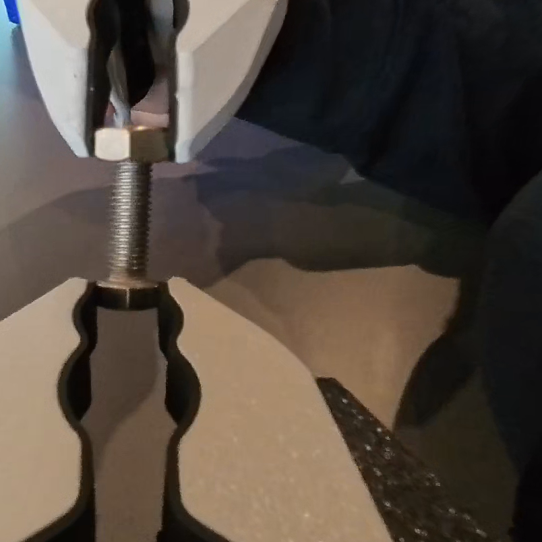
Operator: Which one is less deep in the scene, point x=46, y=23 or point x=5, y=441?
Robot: point x=5, y=441
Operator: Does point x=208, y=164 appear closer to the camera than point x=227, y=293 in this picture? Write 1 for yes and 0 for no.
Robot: 0
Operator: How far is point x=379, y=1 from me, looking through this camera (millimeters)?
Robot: It's 261 mm away.
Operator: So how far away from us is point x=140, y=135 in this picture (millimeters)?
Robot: It's 121 mm away.
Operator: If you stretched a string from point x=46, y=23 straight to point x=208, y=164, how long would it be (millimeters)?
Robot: Around 187 mm.
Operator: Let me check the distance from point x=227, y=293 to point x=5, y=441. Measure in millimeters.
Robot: I get 173 mm.
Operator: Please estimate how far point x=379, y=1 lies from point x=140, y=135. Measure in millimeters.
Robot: Around 176 mm.
